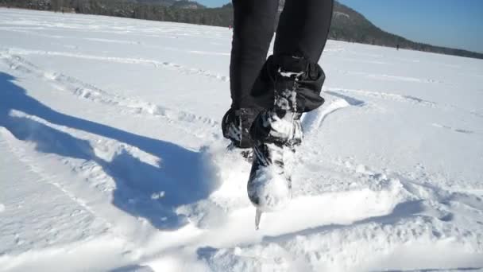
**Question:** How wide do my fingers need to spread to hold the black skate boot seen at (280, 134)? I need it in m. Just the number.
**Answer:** 0.094

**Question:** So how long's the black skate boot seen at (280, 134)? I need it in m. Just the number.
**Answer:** 0.320

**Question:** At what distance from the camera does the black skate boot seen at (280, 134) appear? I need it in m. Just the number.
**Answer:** 0.776

